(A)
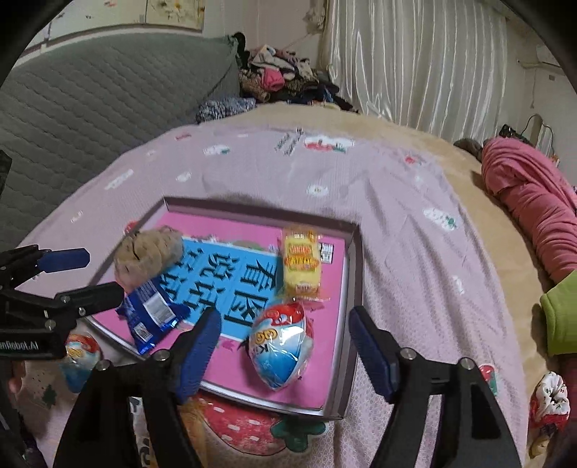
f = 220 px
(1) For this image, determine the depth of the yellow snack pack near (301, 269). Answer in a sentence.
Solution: From the lens, the yellow snack pack near (301, 269) is about 22.6cm away.
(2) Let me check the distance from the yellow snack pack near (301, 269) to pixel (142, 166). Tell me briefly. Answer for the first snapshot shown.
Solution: Straight-line distance, the yellow snack pack near (301, 269) to pixel (142, 166): 52.2cm.
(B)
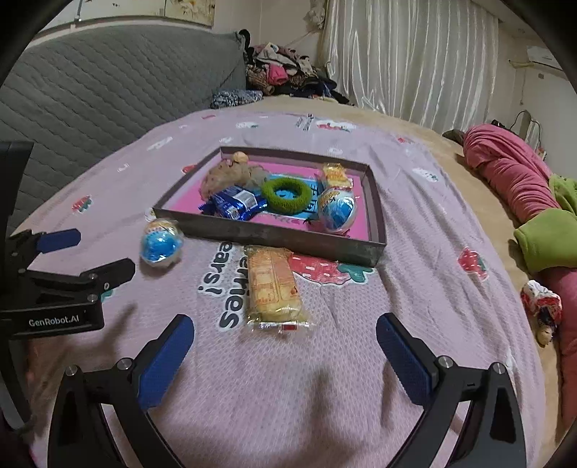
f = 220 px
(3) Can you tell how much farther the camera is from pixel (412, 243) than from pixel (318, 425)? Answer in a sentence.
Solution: From the viewpoint, pixel (412, 243) is farther than pixel (318, 425) by approximately 15.2cm.
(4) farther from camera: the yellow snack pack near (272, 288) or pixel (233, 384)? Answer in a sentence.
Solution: Between the yellow snack pack near (272, 288) and pixel (233, 384), the greater distance from the camera belongs to the yellow snack pack near (272, 288).
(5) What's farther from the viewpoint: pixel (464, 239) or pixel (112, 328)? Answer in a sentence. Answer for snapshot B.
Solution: When pixel (464, 239) and pixel (112, 328) are compared by camera distance, the farther is pixel (464, 239).
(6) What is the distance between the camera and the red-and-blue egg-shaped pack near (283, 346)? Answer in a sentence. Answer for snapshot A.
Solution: Relative to the camera, the red-and-blue egg-shaped pack near (283, 346) sits at a depth of 14.3cm.
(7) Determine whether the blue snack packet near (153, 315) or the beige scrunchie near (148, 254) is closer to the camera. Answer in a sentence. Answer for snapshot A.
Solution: Between the blue snack packet near (153, 315) and the beige scrunchie near (148, 254), the lens is nearest to the blue snack packet.
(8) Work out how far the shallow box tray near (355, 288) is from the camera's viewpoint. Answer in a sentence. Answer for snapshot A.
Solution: The shallow box tray near (355, 288) appears at a camera distance of 22.3cm.
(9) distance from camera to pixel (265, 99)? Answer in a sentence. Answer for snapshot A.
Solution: Pixel (265, 99) has a depth from the camera of 130.7cm.
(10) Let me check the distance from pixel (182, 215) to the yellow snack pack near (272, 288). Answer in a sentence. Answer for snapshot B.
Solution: Pixel (182, 215) and the yellow snack pack near (272, 288) are 16.0cm apart.
